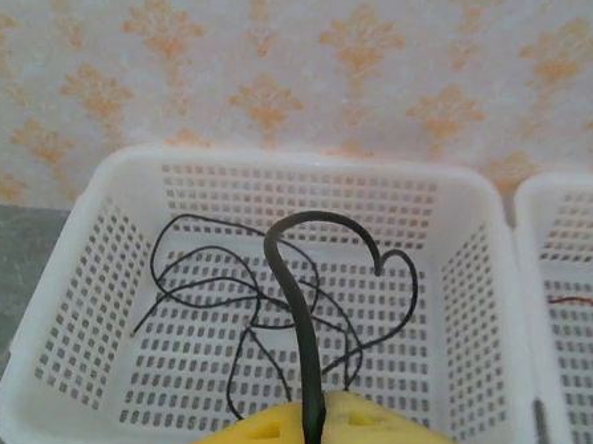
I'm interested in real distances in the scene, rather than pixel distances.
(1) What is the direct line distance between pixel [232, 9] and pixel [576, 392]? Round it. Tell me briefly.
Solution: Best guess: 41 centimetres.
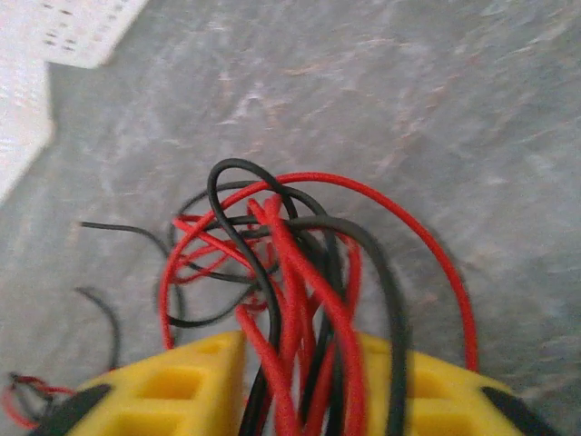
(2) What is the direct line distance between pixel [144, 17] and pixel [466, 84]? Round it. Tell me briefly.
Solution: Best guess: 26 centimetres.
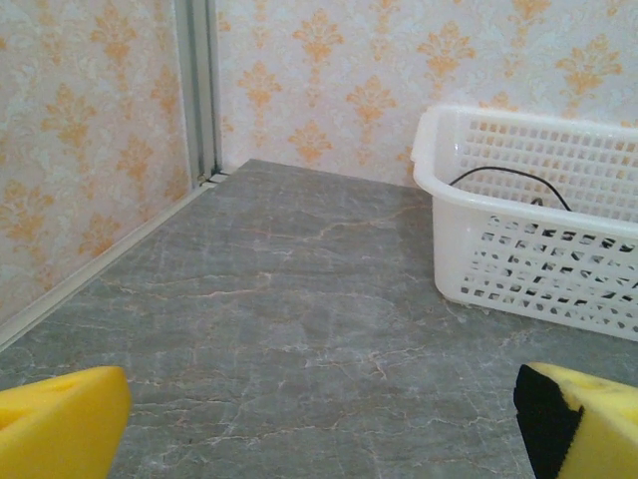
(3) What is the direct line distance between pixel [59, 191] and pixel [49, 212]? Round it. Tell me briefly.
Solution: Best guess: 2 centimetres.
